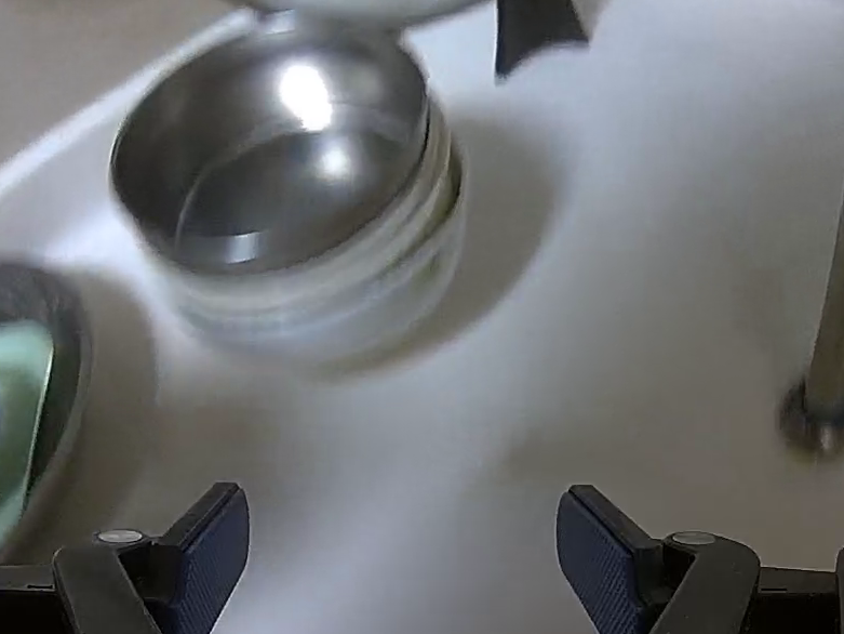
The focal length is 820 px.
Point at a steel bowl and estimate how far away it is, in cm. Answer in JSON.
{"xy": [292, 132], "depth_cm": 31.8}
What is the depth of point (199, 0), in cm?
42.6
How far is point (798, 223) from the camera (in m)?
0.323
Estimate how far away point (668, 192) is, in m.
0.355
